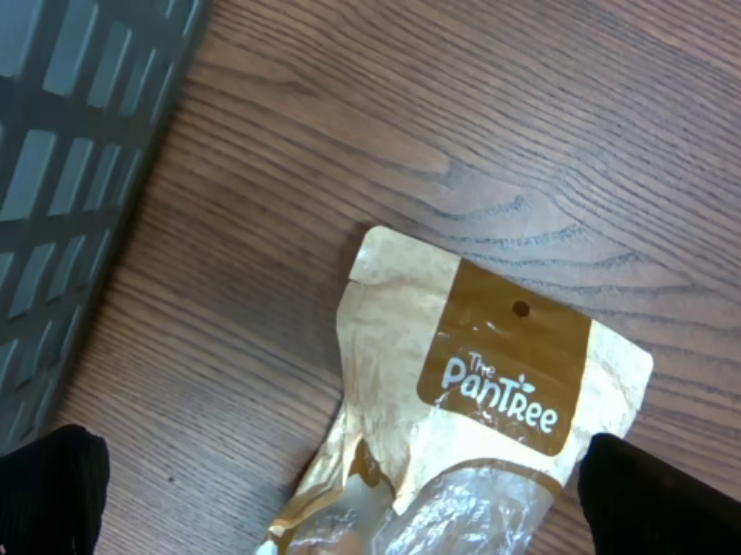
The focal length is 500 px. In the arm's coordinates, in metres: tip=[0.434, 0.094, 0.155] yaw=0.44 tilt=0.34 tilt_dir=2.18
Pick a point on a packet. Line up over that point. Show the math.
Packet: pixel (488, 376)
Going straight down, the gripper lands at: (352, 322)
Offset right in the image ≈ 0.058 m
Offset up in the image ≈ -0.020 m
Image right, in the arm's axes = (cos(yaw), sin(yaw)) = (cos(0.44), sin(0.44)) = (0.905, 0.426)
Image up, in the arm's axes = (-sin(yaw), cos(yaw)) = (-0.426, 0.905)
Move = offset right × image right + offset up × image up = 0.058 × (0.905, 0.426) + (-0.020) × (-0.426, 0.905) = (0.061, 0.007) m
New position = tip + move = (0.434, 0.094) + (0.061, 0.007) = (0.495, 0.101) m
Distance to move = √(0.061² + 0.007²) = 0.061 m
Lined up to begin with (within 0.02 m)? 0.061 ≥ 0.02, so no
